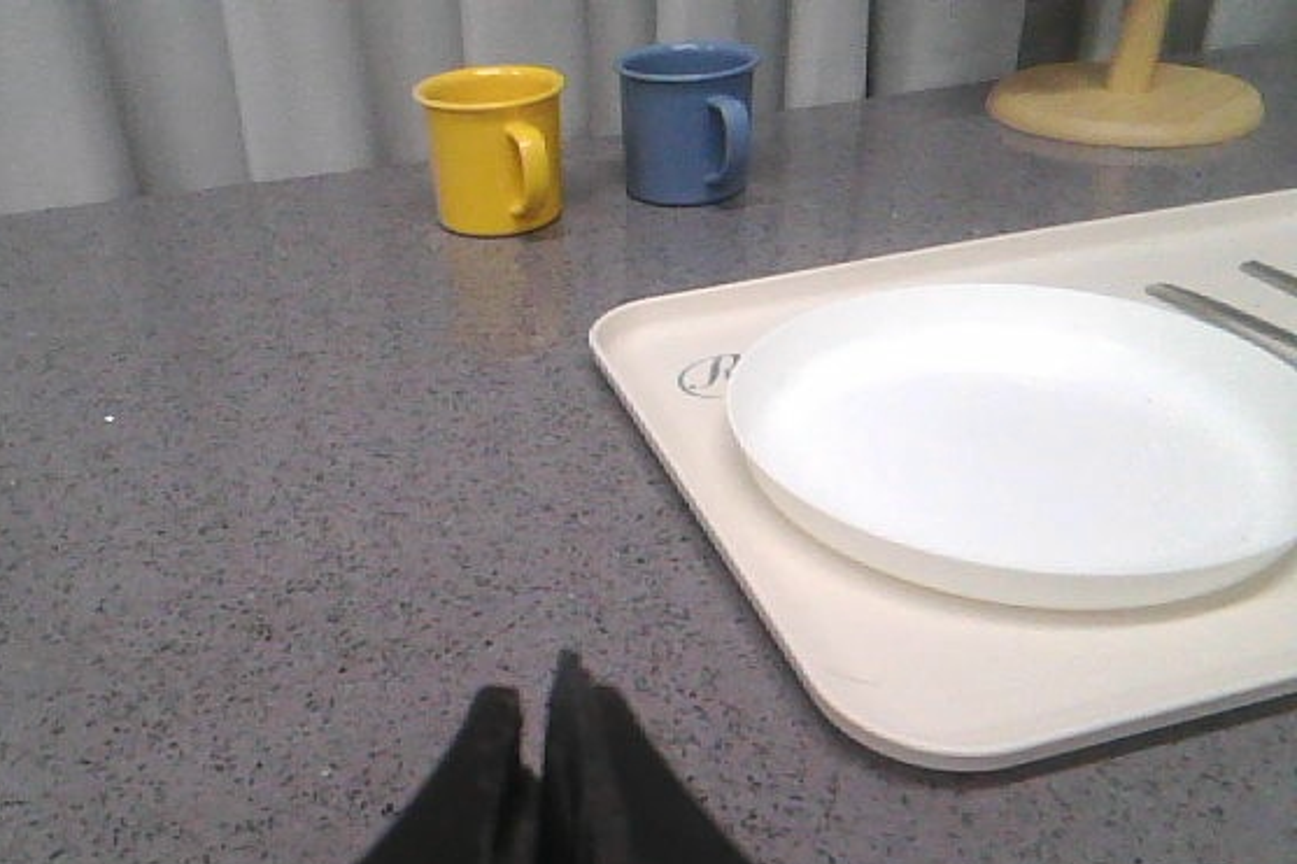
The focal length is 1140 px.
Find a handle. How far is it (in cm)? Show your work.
Location: (529, 138)
Opposite edges: (527, 123), (532, 214)
Size in pixels = sqrt((532 - 527)^2 + (214 - 123)^2) = 91 px
Real size ≈ 4.4 cm
Distance from the camera = focal length * real size / size in pixels = 1140 * 4.4 / 91 = 55.1 cm
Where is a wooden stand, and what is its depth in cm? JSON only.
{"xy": [1135, 98], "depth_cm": 68.6}
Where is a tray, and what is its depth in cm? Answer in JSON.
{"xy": [941, 681], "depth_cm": 29.6}
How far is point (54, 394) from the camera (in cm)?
47.4
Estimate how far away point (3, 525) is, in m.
0.393
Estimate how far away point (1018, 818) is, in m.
0.260
